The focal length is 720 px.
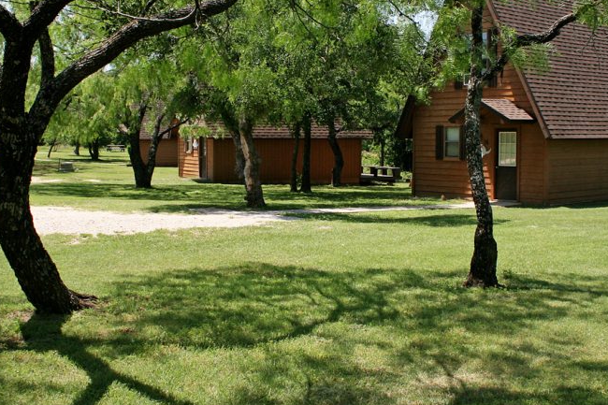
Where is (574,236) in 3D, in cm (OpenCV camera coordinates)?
(507, 63, 1359)

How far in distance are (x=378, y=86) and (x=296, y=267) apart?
16.5m

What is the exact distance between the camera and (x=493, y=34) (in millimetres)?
8656

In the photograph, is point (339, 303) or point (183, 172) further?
point (183, 172)

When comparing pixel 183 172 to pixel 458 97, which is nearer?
pixel 458 97

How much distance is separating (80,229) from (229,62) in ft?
21.0

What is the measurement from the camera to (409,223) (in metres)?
16.0

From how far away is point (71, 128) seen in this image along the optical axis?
27.6 metres

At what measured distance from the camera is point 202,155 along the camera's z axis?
36688 millimetres

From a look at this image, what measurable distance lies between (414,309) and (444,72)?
2.57m

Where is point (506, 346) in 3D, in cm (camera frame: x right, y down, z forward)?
(173, 123, 623)

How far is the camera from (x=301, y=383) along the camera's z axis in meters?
5.27

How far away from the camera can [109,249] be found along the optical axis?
11.8 m

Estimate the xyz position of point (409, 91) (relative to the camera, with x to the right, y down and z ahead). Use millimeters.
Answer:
(3207, -3396, 21989)

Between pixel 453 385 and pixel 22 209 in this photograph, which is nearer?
pixel 453 385

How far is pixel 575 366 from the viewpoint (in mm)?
5697

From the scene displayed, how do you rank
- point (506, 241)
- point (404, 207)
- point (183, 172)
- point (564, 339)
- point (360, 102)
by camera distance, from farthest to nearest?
point (183, 172) > point (360, 102) > point (404, 207) > point (506, 241) > point (564, 339)

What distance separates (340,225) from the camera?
15.2 m

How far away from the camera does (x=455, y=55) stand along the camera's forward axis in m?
7.63

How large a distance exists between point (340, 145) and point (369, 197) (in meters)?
10.4

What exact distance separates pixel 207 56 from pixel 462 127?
15.5 metres

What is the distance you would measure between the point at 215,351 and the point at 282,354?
562 millimetres

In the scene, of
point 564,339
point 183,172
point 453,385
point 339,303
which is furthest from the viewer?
point 183,172
